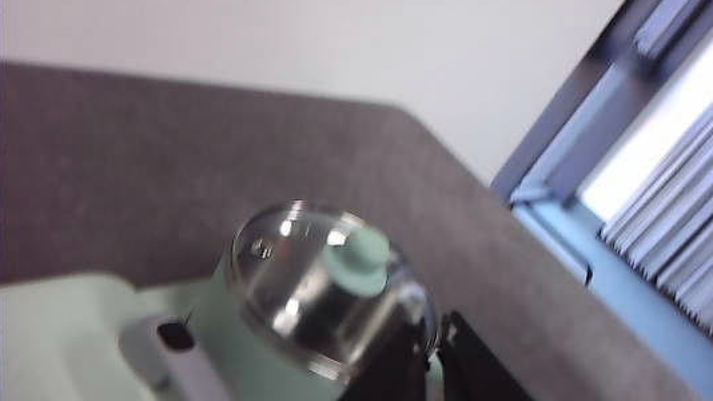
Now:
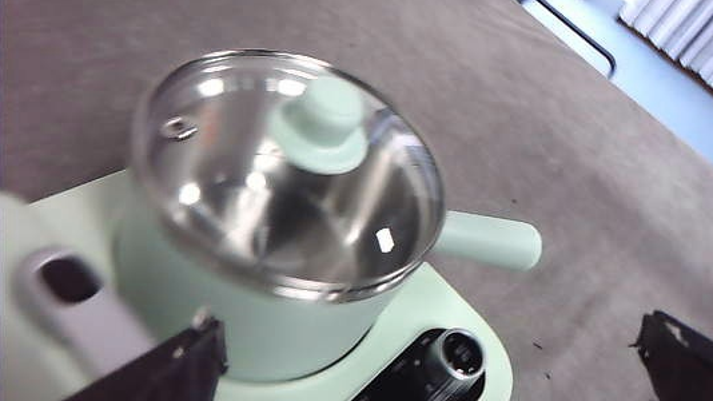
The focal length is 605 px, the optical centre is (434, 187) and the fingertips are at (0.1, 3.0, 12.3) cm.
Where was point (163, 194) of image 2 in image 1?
[247, 290]
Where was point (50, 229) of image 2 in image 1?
[148, 308]
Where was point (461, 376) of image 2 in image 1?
out of view
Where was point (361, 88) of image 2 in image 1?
[387, 242]
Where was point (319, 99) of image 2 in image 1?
[361, 242]
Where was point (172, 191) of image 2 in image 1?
[252, 290]
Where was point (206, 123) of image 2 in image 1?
[279, 249]
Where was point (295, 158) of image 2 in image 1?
[337, 280]
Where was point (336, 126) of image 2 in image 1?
[369, 262]
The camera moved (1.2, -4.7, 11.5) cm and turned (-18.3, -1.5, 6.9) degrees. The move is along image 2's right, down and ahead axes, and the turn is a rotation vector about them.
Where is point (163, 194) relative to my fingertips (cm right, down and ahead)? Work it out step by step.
In image 1: (247, 290)
Lens distortion: small
Corrected for the turn = (247, 290) rotated by (18.3, 1.5, -6.9) degrees = (268, 116)
Shift in x = 268 − 163 = 105 px
Pixels from centre = 268 − 434 = -166 px
Depth = (focal length × move right − pixels from centre × move ahead) ÷ shift = (605 × 1.2 − (-166) × 11.5) ÷ 105 = (726 − (-1909)) ÷ 105 = 2635 ÷ 105 = 25.1 cm
Right of the camera = (x − centre x) × depth ÷ focal length = (163 − 434) × 25.1 ÷ 605 = -11.2 cm
Down from the camera = (y − centre y) × depth ÷ focal length = (194 − 187) × 25.1 ÷ 605 = 0.3 cm
Offset = (right, down, depth) − fingertips = (-11.2, 0.3, 25.1) − (0.1, 3.0, 12.3) = (-11.3, -2.7, 12.8) cm
Would the fingertips close on that exact spot? no
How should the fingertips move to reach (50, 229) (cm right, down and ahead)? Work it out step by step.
In image 1: (148, 308)
Lens distortion: small
Corrected for the turn = (148, 308) rotated by (18.3, 1.5, -6.9) degrees = (177, 145)
Shift in x = 177 − 50 = 127 px
Pixels from centre = 177 − 434 = -257 px
Depth = (focal length × move right − pixels from centre × move ahead) ÷ shift = (605 × 1.2 − (-257) × 11.5) ÷ 127 = (726 − (-2955.5)) ÷ 127 = 3681.5 ÷ 127 = 29.0 cm
Right of the camera = (x − centre x) × depth ÷ focal length = (50 − 434) × 29.0 ÷ 605 = -18.4 cm
Down from the camera = (y − centre y) × depth ÷ focal length = (229 − 187) × 29.0 ÷ 605 = 2.0 cm
Offset = (right, down, depth) − fingertips = (-18.4, 2.0, 29.0) − (0.1, 3.0, 12.3) = (-18.5, -1.0, 16.7) cm
Would the fingertips close on that exact spot? no
